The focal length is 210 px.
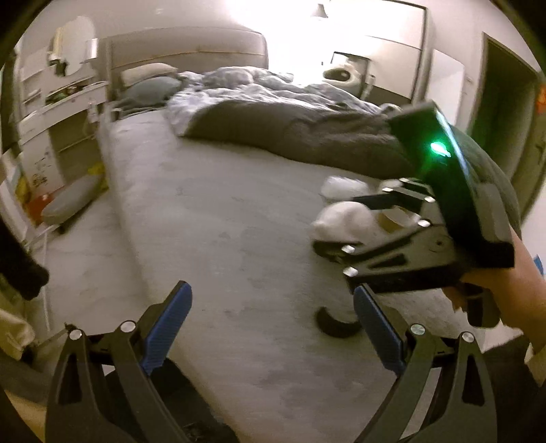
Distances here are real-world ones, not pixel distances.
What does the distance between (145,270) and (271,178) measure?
233mm

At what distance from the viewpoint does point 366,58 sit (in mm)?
1416

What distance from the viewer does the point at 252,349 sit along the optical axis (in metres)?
0.148

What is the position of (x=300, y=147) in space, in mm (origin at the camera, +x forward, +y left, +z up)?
(378, -55, 148)

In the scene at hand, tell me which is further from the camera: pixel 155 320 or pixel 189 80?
pixel 189 80

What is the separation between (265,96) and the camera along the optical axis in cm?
87.6

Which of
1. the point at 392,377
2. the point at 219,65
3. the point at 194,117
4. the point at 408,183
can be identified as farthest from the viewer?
the point at 219,65

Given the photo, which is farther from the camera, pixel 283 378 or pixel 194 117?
pixel 194 117

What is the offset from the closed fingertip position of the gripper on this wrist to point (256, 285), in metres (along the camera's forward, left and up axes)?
(0.061, 0.013, -0.022)

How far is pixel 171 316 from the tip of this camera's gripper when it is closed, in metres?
0.066

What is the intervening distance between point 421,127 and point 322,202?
0.220 m

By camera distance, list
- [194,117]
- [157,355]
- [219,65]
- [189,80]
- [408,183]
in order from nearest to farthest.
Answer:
[157,355]
[408,183]
[194,117]
[189,80]
[219,65]

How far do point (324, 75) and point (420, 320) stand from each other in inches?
81.63

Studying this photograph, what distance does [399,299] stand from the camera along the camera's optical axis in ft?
0.596

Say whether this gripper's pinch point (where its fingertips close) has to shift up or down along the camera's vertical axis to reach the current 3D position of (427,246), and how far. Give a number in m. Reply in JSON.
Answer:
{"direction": "up", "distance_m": 0.021}

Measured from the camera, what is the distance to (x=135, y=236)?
9.85 inches

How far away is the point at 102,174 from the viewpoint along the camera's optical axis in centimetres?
97.9

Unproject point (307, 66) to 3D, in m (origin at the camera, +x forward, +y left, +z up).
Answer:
(1.761, -0.391, 1.718)

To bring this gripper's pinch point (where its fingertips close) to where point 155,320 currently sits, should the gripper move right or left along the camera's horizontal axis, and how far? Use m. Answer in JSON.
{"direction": "left", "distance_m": 0.048}

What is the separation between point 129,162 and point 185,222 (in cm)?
28.7

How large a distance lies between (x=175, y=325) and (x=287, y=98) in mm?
1161

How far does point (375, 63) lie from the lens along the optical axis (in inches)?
54.88

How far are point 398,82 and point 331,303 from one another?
7.117 feet

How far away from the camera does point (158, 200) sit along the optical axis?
281 mm

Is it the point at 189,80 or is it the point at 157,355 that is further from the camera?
the point at 189,80

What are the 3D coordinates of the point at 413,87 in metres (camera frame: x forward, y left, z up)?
(1.277, -1.321, 1.277)

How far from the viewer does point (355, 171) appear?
14.67 inches
